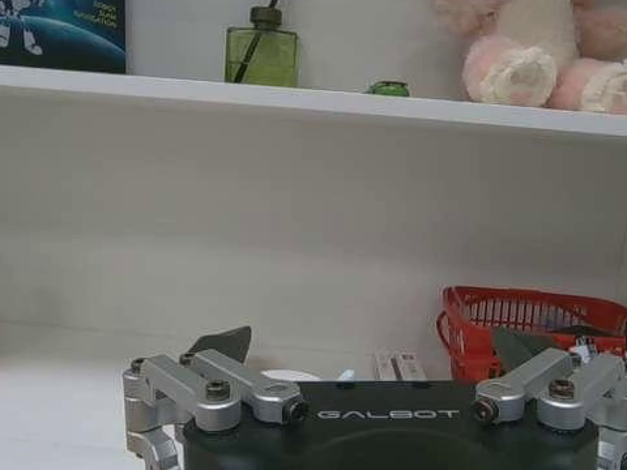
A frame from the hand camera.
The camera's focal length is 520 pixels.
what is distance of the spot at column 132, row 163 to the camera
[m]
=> around 0.726 metres
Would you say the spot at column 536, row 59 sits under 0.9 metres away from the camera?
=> yes
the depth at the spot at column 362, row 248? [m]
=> around 0.718 metres
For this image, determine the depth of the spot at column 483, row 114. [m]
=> around 0.445 metres
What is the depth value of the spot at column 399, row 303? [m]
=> around 0.727 metres
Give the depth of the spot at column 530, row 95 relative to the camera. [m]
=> around 0.477 metres
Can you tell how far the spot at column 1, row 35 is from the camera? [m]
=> around 0.542 metres
